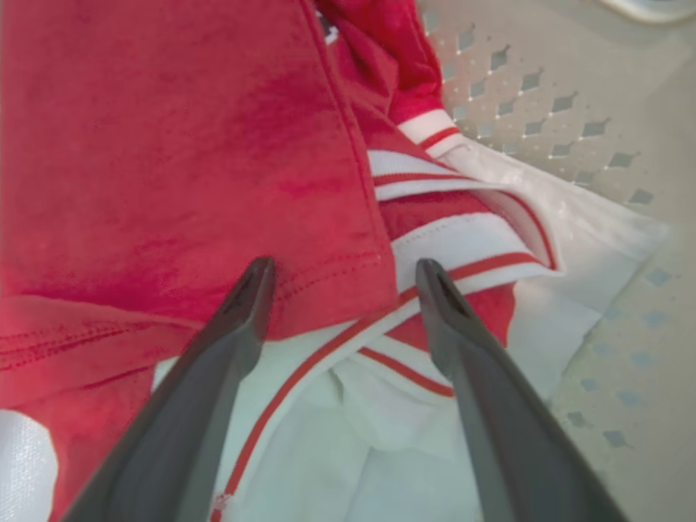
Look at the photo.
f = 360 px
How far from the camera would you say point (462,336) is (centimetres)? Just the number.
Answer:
7.8
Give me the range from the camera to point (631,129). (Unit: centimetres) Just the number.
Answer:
10.4
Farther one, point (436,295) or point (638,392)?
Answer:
point (638,392)
